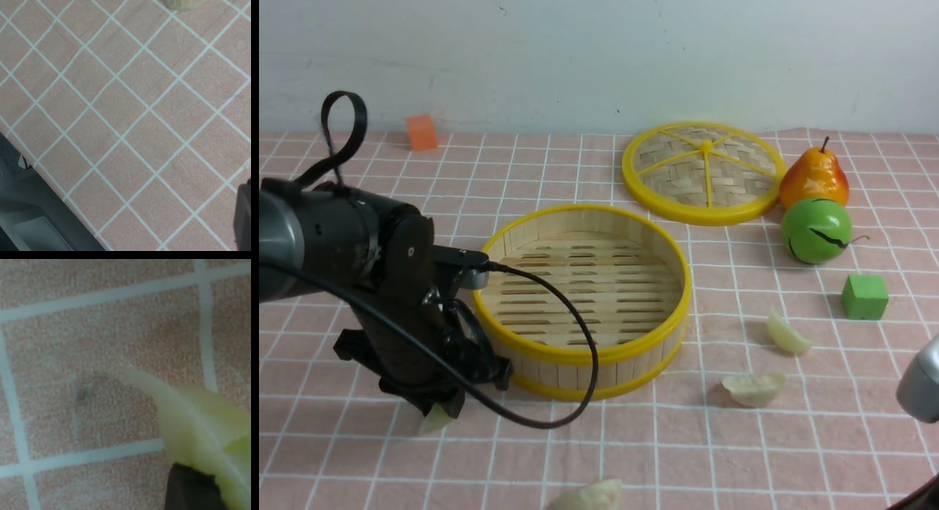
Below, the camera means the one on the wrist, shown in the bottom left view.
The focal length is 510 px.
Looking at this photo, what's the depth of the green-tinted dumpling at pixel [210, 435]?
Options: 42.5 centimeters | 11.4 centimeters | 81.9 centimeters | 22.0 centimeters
11.4 centimeters
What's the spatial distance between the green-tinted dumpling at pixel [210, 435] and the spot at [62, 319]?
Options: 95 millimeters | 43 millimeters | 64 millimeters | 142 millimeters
43 millimeters
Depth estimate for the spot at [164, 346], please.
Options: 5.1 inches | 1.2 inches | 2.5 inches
5.1 inches
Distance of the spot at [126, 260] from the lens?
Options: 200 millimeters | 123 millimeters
123 millimeters
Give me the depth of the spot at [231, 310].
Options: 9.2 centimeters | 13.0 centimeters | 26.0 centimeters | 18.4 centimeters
13.0 centimeters
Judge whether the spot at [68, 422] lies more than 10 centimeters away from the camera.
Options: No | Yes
Yes
